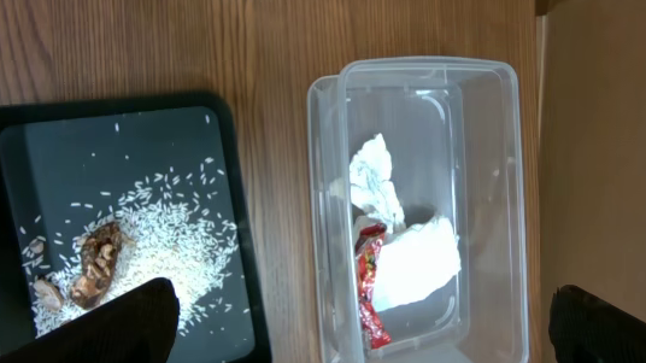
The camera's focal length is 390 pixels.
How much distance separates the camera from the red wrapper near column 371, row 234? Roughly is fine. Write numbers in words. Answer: Thirty-eight centimetres
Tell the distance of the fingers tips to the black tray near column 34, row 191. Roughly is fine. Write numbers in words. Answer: Thirty-five centimetres
